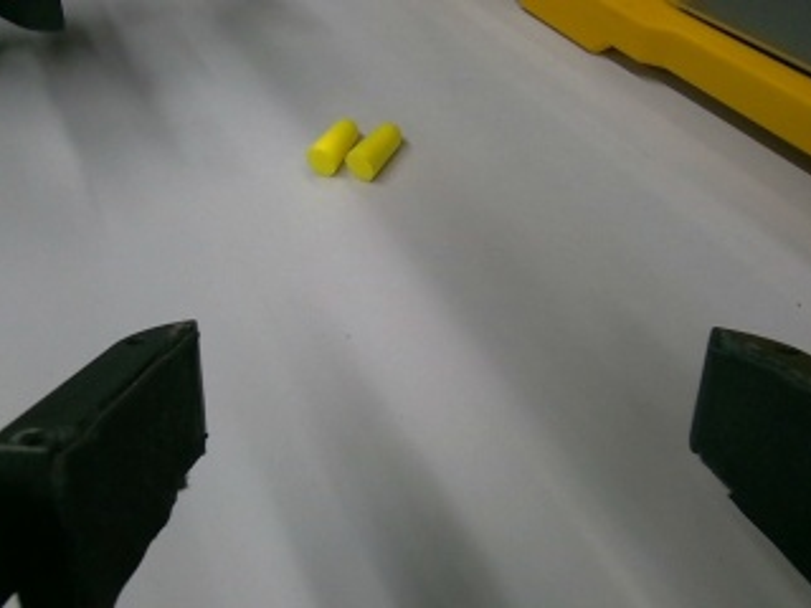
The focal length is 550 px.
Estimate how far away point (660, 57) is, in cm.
20.5
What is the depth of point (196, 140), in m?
0.234
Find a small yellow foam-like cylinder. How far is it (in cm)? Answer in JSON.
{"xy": [368, 158], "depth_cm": 20.2}
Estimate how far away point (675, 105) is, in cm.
21.0
